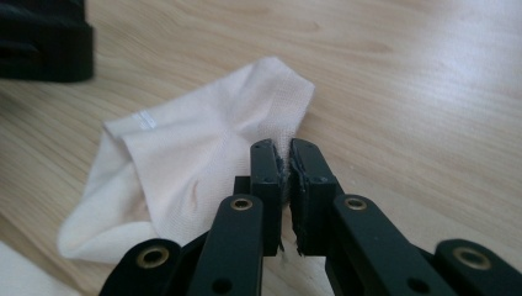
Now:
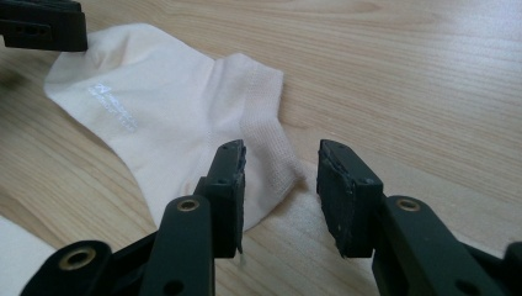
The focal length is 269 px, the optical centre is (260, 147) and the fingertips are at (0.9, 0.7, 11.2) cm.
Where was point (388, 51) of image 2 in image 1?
[400, 92]
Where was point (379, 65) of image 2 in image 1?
[393, 105]
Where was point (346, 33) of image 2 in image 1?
[361, 70]
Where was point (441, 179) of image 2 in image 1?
[454, 221]
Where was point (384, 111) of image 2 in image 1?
[400, 150]
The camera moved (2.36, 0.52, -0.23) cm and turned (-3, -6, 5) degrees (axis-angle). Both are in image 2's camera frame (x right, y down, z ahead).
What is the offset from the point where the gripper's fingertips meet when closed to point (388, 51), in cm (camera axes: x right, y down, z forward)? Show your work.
Same point in image 1: (400, 92)
Lens distortion: small
With the camera's turn undone = (400, 92) rotated by (3, 6, -5) degrees = (434, 59)
Parallax in x = 434 − 388 = 46 px
Pixels from centre = 434 − 260 = 174 px
Depth = (focal length × move right − pixels from centre × move ahead) ÷ parallax = (269 × 2.36 − 174 × (-0.23)) ÷ 46 = (634.84 − (-40.02)) ÷ 46 = 674.86 ÷ 46 = 14.7 cm
Right of the camera = (x − centre x) × depth ÷ focal length = (388 − 260) × 14.7 ÷ 269 = 7.0 cm
Down from the camera = (y − centre y) × depth ÷ focal length = (51 − 147) × 14.7 ÷ 269 = -5.2 cm
Offset = (right, down, depth) − fingertips = (7.0, -5.2, 14.7) − (0.9, 0.7, 11.2) = (6.1, -5.9, 3.5) cm
Between the fingers? no
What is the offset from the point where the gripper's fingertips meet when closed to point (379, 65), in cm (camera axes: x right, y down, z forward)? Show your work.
Same point in image 1: (393, 105)
Lens distortion: small
With the camera's turn undone = (393, 105) rotated by (3, 6, -5) degrees = (427, 74)
Parallax in x = 427 − 379 = 48 px
Pixels from centre = 427 − 260 = 167 px
Depth = (focal length × move right − pixels from centre × move ahead) ÷ parallax = (269 × 2.36 − 167 × (-0.23)) ÷ 48 = (634.84 − (-38.41)) ÷ 48 = 673.25 ÷ 48 = 14.0 cm
Right of the camera = (x − centre x) × depth ÷ focal length = (379 − 260) × 14.0 ÷ 269 = 6.2 cm
Down from the camera = (y − centre y) × depth ÷ focal length = (65 − 147) × 14.0 ÷ 269 = -4.3 cm
Offset = (right, down, depth) − fingertips = (6.2, -4.3, 14.0) − (0.9, 0.7, 11.2) = (5.3, -5.0, 2.8) cm
Between the fingers? no
